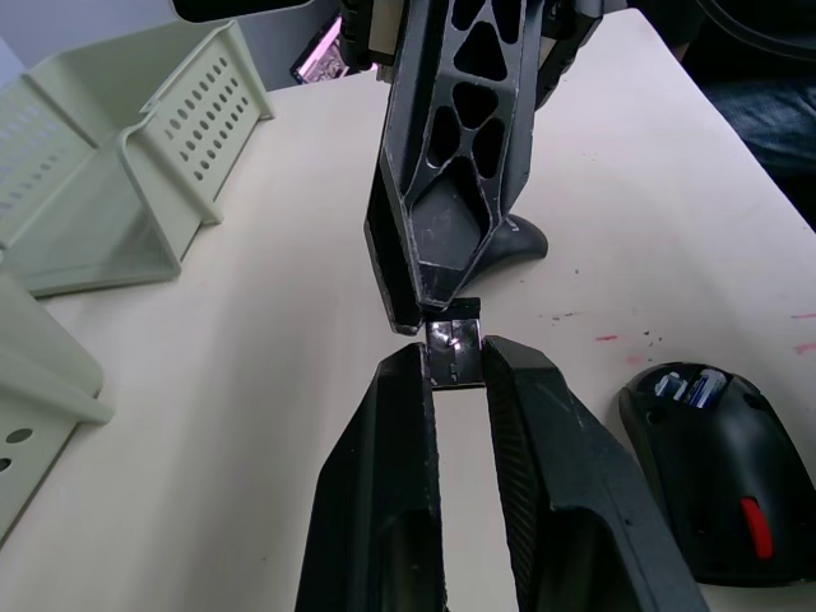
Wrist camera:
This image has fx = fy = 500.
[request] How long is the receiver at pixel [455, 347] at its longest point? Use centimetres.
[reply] 1.6 centimetres end to end.
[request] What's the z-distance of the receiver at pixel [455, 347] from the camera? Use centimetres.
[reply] Around 9.5 centimetres.
